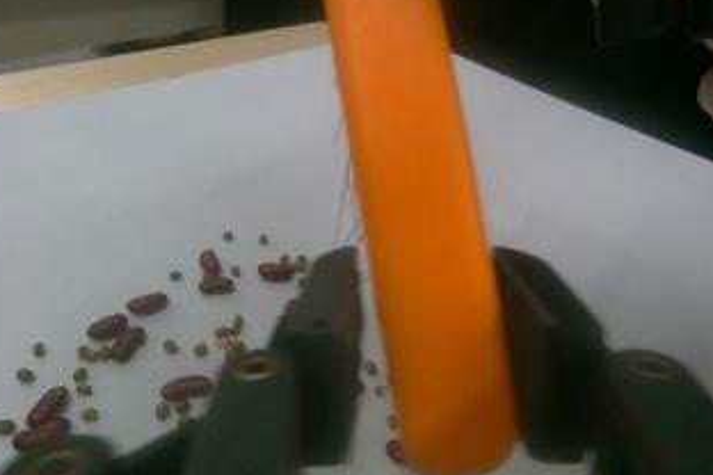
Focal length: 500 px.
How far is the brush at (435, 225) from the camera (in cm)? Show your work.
Real size ≈ 2.1 cm
Endpoints: (366, 237), (484, 217)
Size in the image = √((484 − 366)² + (237 − 217)²) = 120 px
Distance = focal length × real size ÷ size in the image = 500 × 2.1 ÷ 120 = 8.8 cm
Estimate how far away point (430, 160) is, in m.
0.084
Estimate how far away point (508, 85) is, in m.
0.469
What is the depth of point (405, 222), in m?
0.084
